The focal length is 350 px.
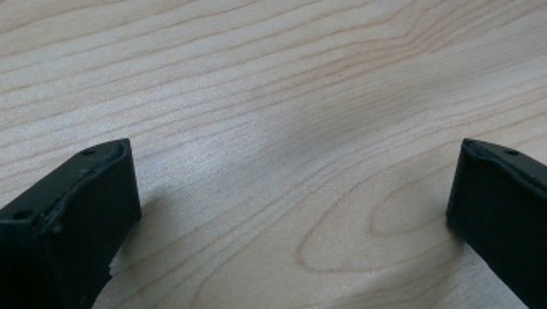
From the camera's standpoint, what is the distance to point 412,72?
0.12 meters

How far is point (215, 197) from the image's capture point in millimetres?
99

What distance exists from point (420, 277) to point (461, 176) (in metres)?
0.03

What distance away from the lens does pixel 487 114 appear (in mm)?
114

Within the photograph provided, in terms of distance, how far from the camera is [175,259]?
9.1 cm

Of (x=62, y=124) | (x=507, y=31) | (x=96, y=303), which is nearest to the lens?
(x=96, y=303)

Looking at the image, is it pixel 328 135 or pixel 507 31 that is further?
pixel 507 31

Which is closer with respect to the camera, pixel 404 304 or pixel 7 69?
pixel 404 304

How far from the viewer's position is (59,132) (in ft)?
0.35

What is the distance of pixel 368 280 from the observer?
0.296 feet

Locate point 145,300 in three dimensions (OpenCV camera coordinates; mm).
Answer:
(-32, 37, 86)

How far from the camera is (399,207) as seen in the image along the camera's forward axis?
99 millimetres

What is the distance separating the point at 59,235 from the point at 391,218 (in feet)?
0.26

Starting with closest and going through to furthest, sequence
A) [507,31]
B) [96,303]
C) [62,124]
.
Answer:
[96,303] → [62,124] → [507,31]

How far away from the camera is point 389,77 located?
0.12 metres

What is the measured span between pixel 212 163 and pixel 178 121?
0.02 meters

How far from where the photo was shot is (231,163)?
10.4 cm

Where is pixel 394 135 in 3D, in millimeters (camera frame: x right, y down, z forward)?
(37, -6, 109)

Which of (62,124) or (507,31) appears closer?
(62,124)

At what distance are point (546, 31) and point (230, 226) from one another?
133mm

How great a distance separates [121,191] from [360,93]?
0.08 metres

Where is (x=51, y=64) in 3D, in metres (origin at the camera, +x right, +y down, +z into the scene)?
(-0.074, -0.030, 0.117)

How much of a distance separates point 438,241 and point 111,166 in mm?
85
